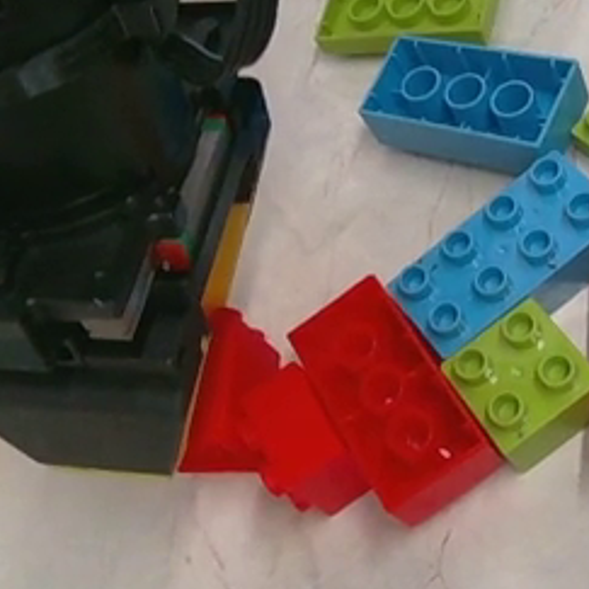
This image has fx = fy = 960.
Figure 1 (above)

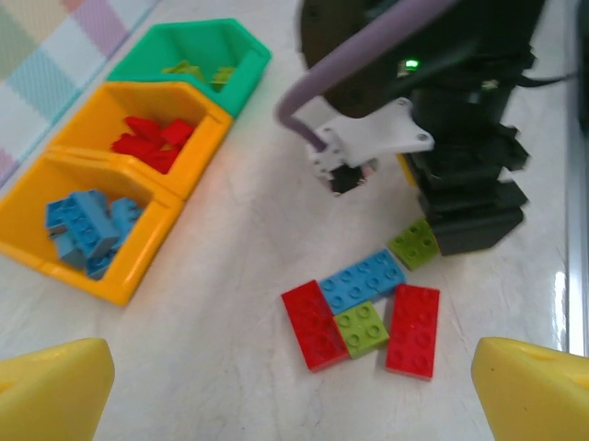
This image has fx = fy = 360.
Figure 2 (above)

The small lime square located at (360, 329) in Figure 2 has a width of 32 mm.
